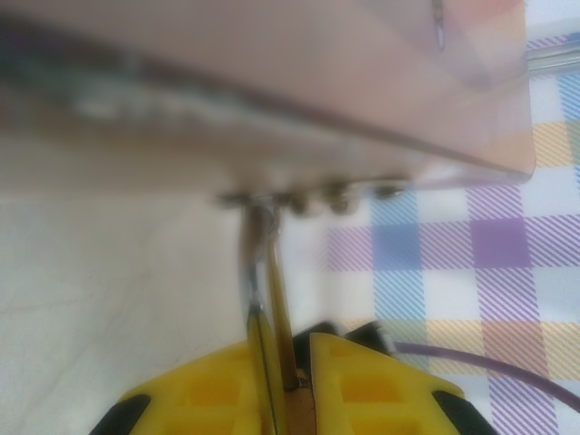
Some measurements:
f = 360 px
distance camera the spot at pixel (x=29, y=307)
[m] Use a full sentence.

Seen from the camera, the spot at pixel (x=29, y=307) lies at a depth of 0.12 metres.

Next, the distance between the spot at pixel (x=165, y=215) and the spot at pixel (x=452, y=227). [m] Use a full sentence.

The 3D distance between the spot at pixel (x=165, y=215) and the spot at pixel (x=452, y=227) comes to 0.59 metres.

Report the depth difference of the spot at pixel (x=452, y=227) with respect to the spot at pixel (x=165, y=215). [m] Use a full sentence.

Behind the spot at pixel (x=165, y=215), at a greater camera distance, sits the spot at pixel (x=452, y=227), by 0.45 metres.

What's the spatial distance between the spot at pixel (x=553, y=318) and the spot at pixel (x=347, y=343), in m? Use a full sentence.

Measured point to point, the spot at pixel (x=553, y=318) and the spot at pixel (x=347, y=343) are 0.66 metres apart.

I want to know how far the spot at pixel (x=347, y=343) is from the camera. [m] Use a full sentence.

Looking through the camera, the spot at pixel (x=347, y=343) is about 0.08 metres away.

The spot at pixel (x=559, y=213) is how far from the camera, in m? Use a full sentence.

From the viewpoint of this photo, the spot at pixel (x=559, y=213) is 0.60 metres away.

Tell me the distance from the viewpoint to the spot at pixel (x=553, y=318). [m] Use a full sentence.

Relative to the camera, the spot at pixel (x=553, y=318) sits at a depth of 0.57 metres.

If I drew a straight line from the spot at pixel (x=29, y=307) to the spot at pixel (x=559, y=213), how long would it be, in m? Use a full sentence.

The direct distance between the spot at pixel (x=29, y=307) and the spot at pixel (x=559, y=213) works out to 0.74 metres.

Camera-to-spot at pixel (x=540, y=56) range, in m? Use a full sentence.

The camera is separated from the spot at pixel (x=540, y=56) by 0.65 metres.

